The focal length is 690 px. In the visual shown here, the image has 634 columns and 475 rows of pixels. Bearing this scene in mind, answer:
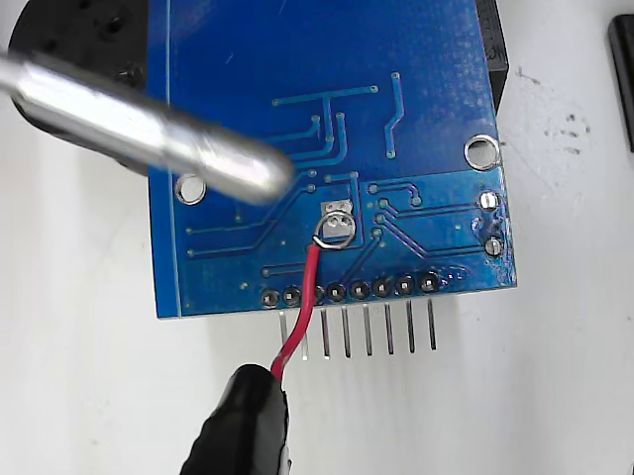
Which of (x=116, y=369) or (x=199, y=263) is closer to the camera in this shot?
(x=199, y=263)

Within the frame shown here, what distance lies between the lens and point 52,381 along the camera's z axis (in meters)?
0.253

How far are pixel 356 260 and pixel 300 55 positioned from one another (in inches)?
2.04

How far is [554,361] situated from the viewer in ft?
0.733

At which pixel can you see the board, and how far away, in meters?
(416, 118), 0.157 meters

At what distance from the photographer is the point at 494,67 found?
158 millimetres

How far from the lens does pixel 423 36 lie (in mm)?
158

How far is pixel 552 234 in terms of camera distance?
0.228m

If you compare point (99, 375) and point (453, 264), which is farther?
point (99, 375)

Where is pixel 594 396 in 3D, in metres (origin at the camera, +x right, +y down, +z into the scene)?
(0.092, 0.056, 0.219)

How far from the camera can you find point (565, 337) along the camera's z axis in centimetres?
22.3

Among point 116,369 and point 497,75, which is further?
point 116,369

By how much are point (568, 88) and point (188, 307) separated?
0.156m

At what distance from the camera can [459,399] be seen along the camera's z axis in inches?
8.96

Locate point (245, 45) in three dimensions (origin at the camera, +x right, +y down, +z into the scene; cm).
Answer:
(-2.3, -4.9, 16.5)

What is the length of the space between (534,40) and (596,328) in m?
0.108

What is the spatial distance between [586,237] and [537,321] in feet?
0.112

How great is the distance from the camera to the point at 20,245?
26.1cm
